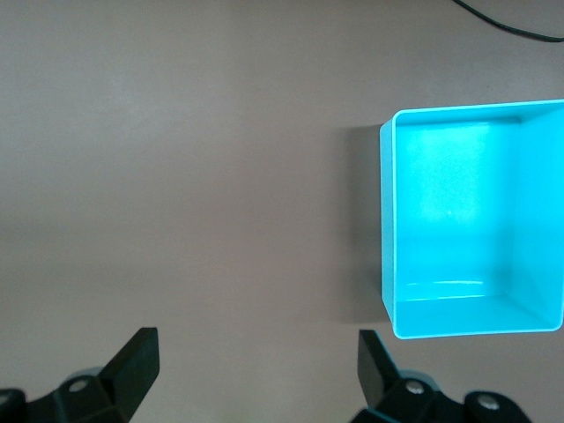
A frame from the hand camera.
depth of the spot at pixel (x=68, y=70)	503 millimetres
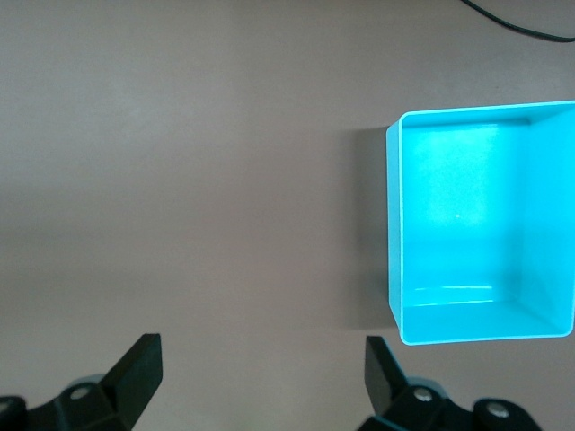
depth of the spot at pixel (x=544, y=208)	484 millimetres
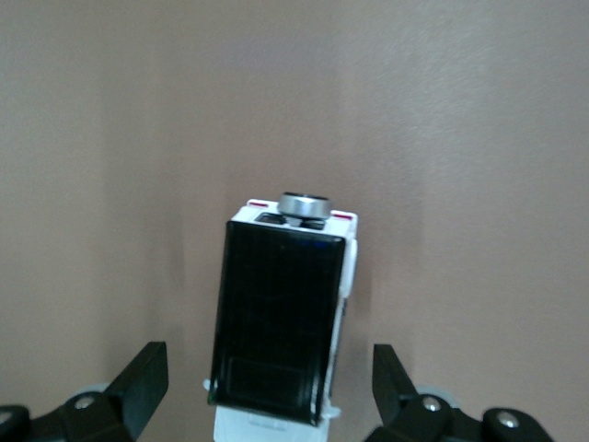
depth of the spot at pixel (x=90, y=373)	196 millimetres
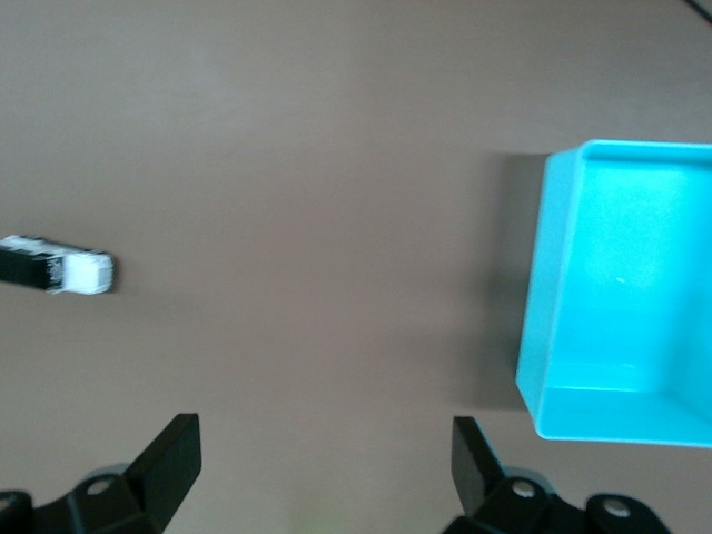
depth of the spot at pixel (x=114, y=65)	462 millimetres
